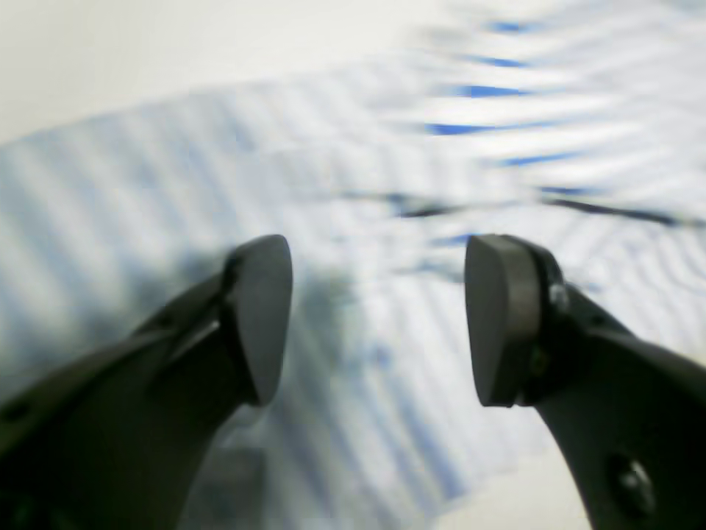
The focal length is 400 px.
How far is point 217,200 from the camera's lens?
0.516 feet

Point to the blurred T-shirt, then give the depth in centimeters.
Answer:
(129, 199), 15.2 centimeters

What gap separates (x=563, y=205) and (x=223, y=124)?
0.154m

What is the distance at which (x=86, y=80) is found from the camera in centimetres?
15.4

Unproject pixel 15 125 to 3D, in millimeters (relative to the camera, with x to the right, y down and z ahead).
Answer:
(-117, -49, 148)

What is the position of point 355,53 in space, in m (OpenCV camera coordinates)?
(0.002, -0.091, 0.173)

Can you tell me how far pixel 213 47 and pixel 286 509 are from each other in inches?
7.15

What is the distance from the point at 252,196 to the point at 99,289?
0.063m

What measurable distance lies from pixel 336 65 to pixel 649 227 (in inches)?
6.69

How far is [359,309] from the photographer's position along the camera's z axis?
0.163m

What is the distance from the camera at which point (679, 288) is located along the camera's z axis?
189 mm

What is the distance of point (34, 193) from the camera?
148mm

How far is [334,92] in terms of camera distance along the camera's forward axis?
6.66 inches

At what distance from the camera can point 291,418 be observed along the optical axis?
0.156 m

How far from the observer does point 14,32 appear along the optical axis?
0.501 feet
